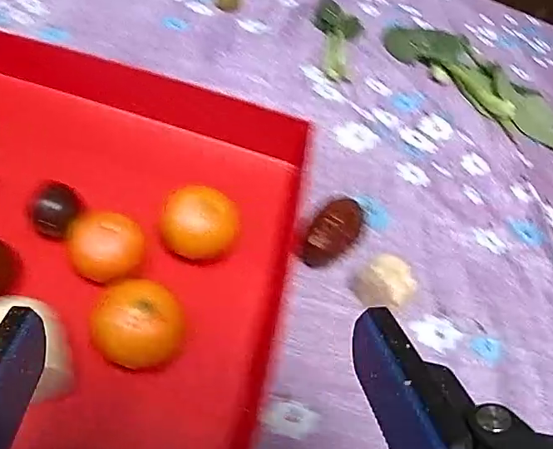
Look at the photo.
Is the point at [130, 347] further away from the camera than the point at [152, 266]?
=> no
Estimate the distance from the camera to the point at [353, 85]. In centimetres, please. Just the number.
=> 41.1
Tell me which of the point at [458, 12] and the point at [131, 278] sits nearer to the lens.
=> point at [131, 278]
Depth check: which is nearer the camera, the point at [99, 128] or the point at [61, 191]?
=> point at [61, 191]
How far is the point at [353, 85] away from the point at [458, 12]? In centimetres, please. Just the number.
=> 32.6
